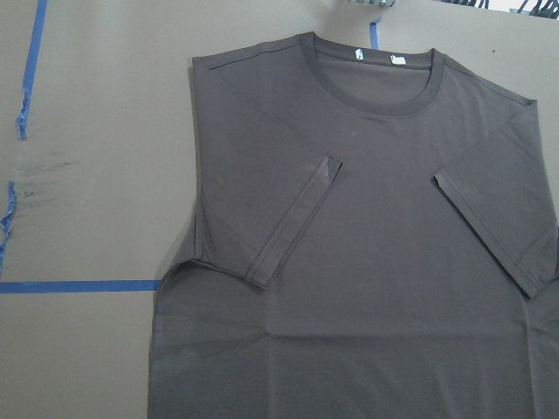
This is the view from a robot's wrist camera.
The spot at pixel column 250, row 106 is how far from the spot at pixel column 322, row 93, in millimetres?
approximately 92 millimetres

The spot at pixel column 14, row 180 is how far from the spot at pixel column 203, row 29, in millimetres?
approximately 268 millimetres

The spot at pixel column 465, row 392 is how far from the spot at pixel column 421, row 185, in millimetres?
approximately 224 millimetres

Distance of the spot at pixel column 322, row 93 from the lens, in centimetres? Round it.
approximately 49 centimetres

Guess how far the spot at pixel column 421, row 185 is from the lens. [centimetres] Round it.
approximately 48 centimetres

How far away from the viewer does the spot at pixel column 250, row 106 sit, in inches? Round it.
approximately 18 inches

